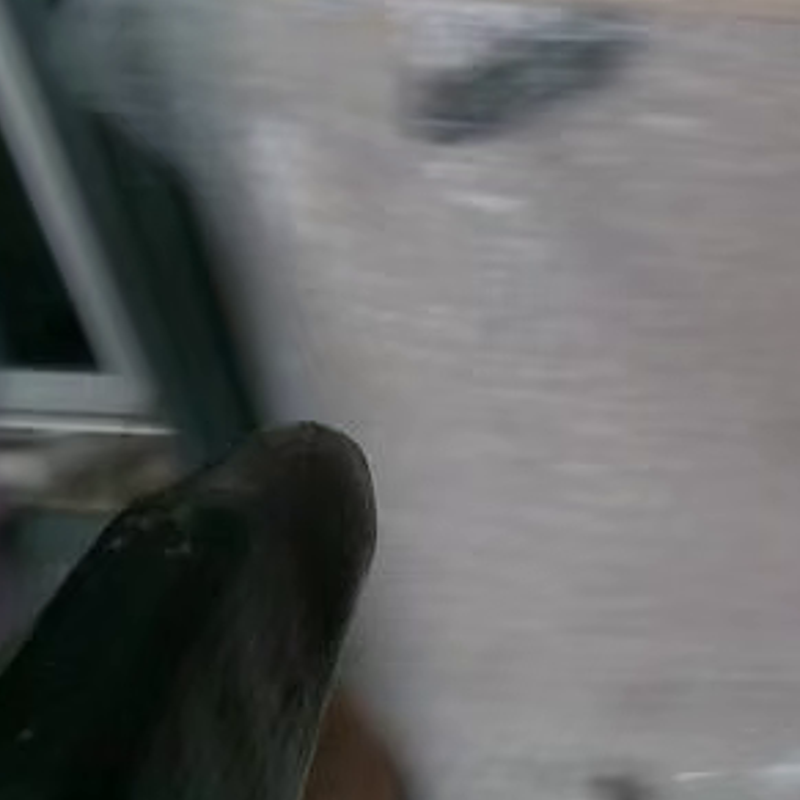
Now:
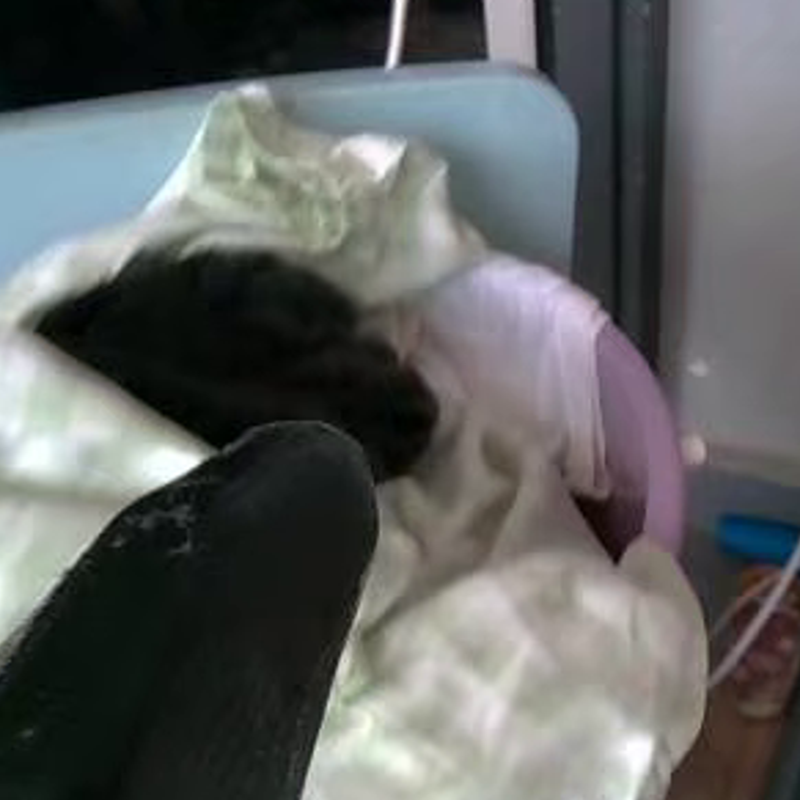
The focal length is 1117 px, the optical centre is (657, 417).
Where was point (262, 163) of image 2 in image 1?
out of view
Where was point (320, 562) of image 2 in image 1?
on the gripper
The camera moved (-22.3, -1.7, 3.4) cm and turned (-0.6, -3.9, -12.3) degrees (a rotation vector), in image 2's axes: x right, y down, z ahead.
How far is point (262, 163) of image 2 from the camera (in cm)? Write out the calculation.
In image 1: out of view, so can't triangulate
Depth: about 49.1 cm
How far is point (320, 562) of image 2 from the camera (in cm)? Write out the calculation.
In image 1: it moves with the camera, so can't triangulate
Depth: about 9.2 cm
